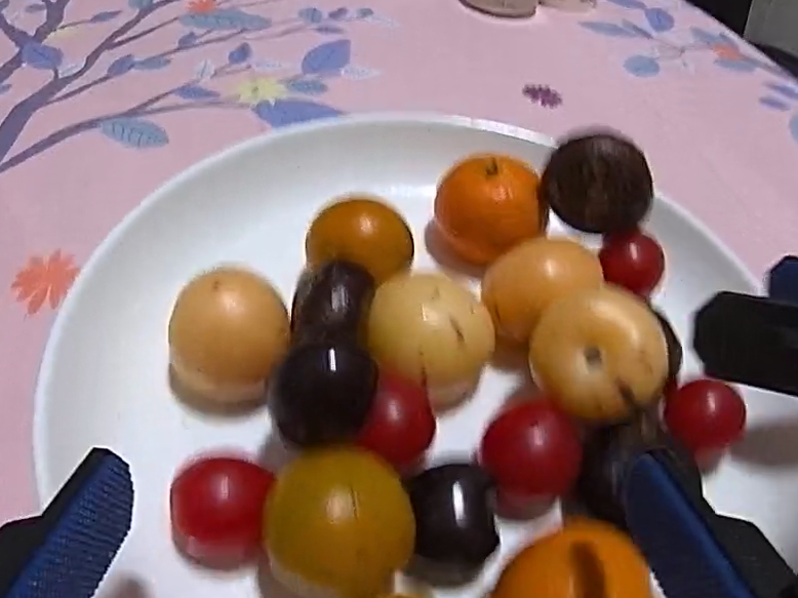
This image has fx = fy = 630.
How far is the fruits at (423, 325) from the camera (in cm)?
19.6
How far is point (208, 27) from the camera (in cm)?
41.2
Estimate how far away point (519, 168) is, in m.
0.238
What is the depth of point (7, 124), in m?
0.312
